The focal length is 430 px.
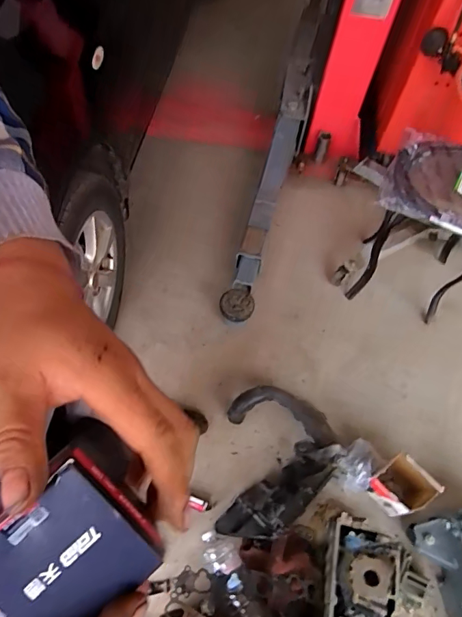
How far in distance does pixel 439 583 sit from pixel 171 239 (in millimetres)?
1442

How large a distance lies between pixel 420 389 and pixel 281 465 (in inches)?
21.59

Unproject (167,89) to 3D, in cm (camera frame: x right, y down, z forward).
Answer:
(-29.3, -94.1, 197.9)

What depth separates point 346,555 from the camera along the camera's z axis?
3.486ft

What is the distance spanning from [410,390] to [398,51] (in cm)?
110.7

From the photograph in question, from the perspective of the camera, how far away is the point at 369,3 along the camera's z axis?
61.11 inches

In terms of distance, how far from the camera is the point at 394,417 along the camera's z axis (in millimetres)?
1419

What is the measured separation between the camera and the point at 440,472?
1.331 m

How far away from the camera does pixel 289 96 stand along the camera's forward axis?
6.048ft

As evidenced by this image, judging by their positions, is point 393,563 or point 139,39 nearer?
point 393,563

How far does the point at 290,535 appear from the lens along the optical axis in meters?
1.159

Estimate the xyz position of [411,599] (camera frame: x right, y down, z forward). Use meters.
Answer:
(0.466, 0.764, 1.089)

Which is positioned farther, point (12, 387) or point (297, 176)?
point (297, 176)

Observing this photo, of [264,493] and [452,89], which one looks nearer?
[264,493]

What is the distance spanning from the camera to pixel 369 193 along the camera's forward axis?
185.5cm

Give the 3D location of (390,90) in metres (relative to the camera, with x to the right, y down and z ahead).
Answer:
(0.536, -0.736, 1.652)

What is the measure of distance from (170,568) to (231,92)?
1843mm

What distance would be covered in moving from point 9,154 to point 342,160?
175.6cm

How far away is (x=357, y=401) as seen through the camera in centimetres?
145.1

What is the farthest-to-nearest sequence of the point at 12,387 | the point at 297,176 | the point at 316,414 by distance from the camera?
the point at 297,176
the point at 316,414
the point at 12,387

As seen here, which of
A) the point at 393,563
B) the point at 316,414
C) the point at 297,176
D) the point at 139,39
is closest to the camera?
the point at 393,563

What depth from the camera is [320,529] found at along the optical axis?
1.196 m

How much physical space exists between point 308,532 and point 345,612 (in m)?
0.231
